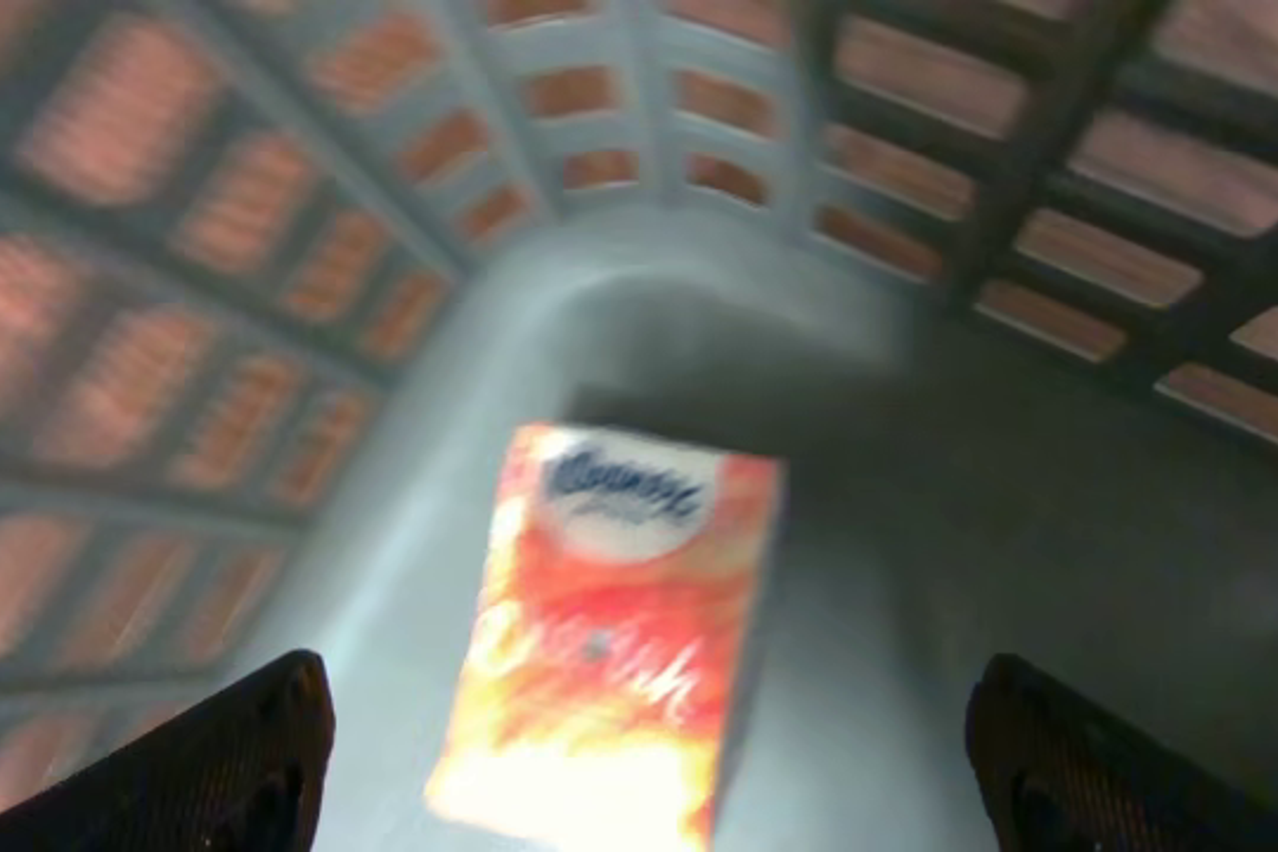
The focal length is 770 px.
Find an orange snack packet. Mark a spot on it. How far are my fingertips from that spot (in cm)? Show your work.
Where the fingertips would meet: pixel (637, 699), depth ≈ 9.5 cm
Orange snack packet: pixel (635, 517), depth ≈ 13.9 cm
Ahead = object depth - fingertip depth = 13.9 - 9.5 = 4.4 cm
Right of the fingertips ≈ -0.1 cm
Down from the fingertips ≈ -1.7 cm
Total distance = √(ahead² + right² + down²) = √(4.4² + (-0.1)² + (-1.7)²) = 4.7 cm
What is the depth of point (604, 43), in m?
0.13
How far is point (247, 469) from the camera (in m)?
0.14
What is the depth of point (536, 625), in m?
0.14
